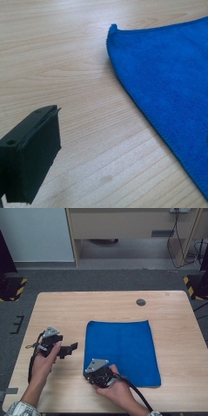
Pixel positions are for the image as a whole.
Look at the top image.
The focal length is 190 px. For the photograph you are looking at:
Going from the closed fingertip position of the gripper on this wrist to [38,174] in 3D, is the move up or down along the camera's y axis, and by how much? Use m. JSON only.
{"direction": "down", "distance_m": 0.021}

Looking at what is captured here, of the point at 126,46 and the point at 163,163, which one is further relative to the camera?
the point at 126,46

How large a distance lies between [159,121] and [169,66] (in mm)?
87

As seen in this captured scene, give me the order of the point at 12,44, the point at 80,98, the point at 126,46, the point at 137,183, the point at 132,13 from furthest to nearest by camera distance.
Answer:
1. the point at 132,13
2. the point at 126,46
3. the point at 12,44
4. the point at 80,98
5. the point at 137,183

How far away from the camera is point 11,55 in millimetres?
207

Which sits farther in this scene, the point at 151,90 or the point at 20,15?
the point at 20,15

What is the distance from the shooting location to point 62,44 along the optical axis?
23.0cm

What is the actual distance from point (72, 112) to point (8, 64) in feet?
0.286

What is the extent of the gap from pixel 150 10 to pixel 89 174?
287 mm

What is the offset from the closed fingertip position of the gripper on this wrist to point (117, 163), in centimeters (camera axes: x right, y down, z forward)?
(-0.4, 4.2, 4.2)

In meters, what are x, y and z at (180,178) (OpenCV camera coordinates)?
(0.065, 0.063, 0.154)

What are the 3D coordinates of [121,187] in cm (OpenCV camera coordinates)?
(1.4, 6.5, 14.4)

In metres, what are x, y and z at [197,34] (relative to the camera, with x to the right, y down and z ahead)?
(0.148, -0.110, 0.287)

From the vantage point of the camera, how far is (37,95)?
0.601 feet

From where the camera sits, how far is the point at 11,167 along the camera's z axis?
0.066 meters

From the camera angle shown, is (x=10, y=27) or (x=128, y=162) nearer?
(x=128, y=162)

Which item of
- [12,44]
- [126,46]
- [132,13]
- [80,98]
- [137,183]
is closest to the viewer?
[137,183]

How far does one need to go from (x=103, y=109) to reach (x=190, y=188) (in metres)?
0.102

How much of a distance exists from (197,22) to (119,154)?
274 millimetres

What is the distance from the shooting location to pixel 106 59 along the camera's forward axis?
0.226m

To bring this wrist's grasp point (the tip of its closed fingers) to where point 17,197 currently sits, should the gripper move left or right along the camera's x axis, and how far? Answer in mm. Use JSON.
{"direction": "left", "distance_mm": 47}

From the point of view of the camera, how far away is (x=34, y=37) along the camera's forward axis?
0.753 ft

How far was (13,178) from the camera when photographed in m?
0.067

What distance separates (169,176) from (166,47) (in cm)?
17.4

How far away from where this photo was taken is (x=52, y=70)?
0.666ft

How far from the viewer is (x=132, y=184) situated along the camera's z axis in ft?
0.482

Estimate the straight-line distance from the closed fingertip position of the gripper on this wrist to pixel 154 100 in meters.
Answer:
0.093
